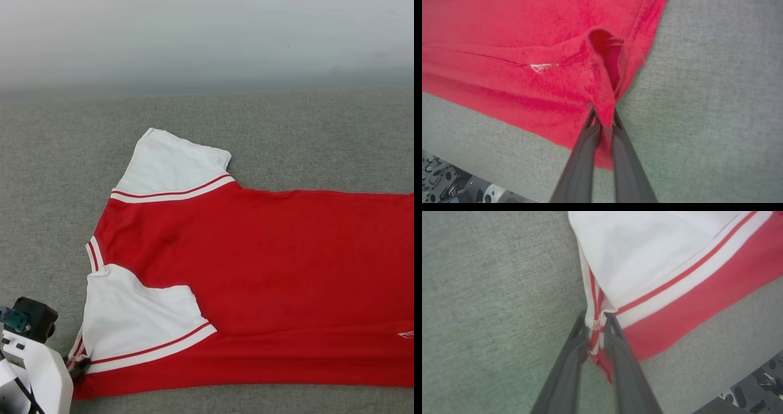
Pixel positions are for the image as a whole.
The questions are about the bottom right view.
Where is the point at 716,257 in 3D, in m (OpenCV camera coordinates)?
(0.088, -0.042, 0.115)

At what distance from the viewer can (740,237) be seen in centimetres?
11.6

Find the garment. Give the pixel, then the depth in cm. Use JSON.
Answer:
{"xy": [654, 258], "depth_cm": 10.5}

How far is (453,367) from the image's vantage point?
93mm

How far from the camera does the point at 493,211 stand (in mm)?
91

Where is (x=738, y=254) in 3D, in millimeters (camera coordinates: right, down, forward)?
(109, -47, 117)

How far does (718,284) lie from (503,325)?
0.155m

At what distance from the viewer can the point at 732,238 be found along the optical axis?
11.5 cm

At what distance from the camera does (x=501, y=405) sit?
0.099 meters

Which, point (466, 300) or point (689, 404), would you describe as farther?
point (689, 404)

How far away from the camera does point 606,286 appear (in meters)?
0.102

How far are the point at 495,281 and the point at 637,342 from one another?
100 mm

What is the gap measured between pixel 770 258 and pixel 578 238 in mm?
164

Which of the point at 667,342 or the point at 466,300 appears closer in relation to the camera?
the point at 466,300

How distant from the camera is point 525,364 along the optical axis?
0.099 meters

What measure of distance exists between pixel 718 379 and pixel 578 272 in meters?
0.144

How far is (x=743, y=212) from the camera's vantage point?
115 mm
